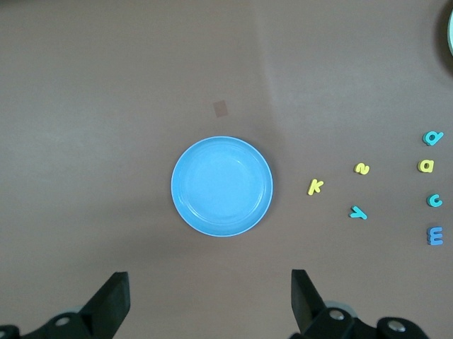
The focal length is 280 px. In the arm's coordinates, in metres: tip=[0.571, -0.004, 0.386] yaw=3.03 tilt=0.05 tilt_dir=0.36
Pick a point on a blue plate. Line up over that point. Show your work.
Blue plate: pixel (222, 185)
Going straight down, the gripper lands at: (233, 181)
Offset right in the picture ≈ -0.021 m
Offset up in the picture ≈ -0.006 m
Picture right, in the arm's axes = (cos(yaw), sin(yaw)) = (cos(3.03), sin(3.03)) = (-0.994, 0.111)
Picture up, in the arm's axes = (-sin(yaw), cos(yaw)) = (-0.111, -0.994)
Move = offset right · picture right + offset up · picture up = -0.021 · (-0.994, 0.111) + (-0.006) · (-0.111, -0.994) = (0.022, 0.004) m
Target = tip + move = (0.571, -0.004) + (0.022, 0.004) = (0.593, 0.000) m
Length of the move = √(0.022² + 0.004²) = 0.022 m
Lined up already (within 0.02 m)? 0.022 ≥ 0.02, so no
